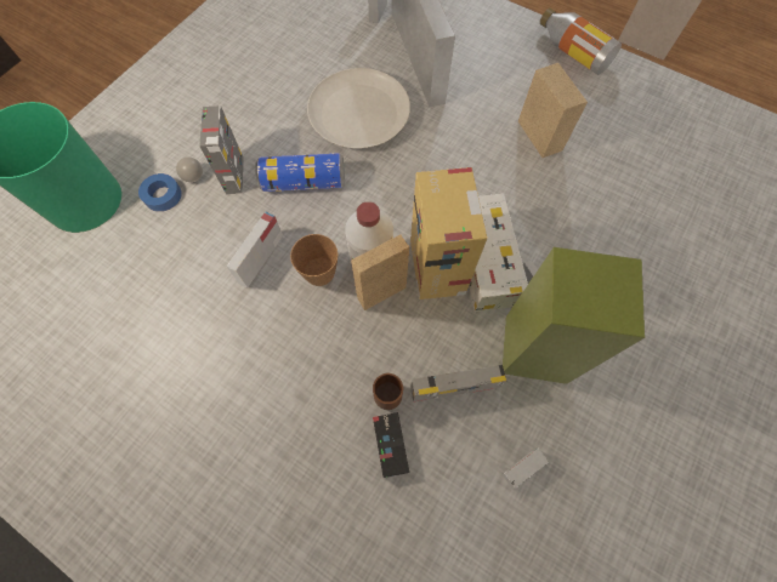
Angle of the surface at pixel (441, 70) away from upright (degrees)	0
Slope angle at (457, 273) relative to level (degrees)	90
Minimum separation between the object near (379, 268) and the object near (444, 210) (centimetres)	1.7
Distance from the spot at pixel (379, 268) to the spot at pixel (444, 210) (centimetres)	10.8
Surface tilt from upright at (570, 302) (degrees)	90
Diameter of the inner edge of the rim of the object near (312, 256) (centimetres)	6.4
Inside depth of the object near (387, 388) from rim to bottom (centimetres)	4.9
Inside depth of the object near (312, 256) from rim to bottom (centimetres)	5.5
